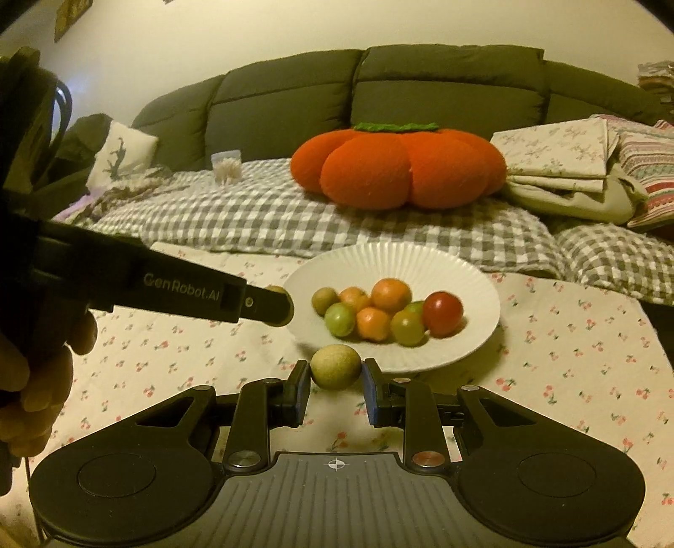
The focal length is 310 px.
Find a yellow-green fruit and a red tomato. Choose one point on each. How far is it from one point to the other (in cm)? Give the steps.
Yellow-green fruit: pixel (335, 364), depth ≈ 13.1 cm
Red tomato: pixel (443, 309), depth ≈ 25.7 cm
Gap across the image ≈ 9.2 cm
Depth gap = 25.7 − 13.1 = 12.6 cm
Total distance = √(gap across the image² + depth gap²) = √(9.2² + 12.6²) = 15.6 cm
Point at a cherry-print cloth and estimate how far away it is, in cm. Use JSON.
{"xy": [579, 354], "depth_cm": 24.2}
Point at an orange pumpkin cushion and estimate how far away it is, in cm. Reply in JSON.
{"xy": [389, 168], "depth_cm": 38.5}
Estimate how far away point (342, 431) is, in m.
0.214
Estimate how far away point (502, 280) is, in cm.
33.7
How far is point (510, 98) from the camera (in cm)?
65.0
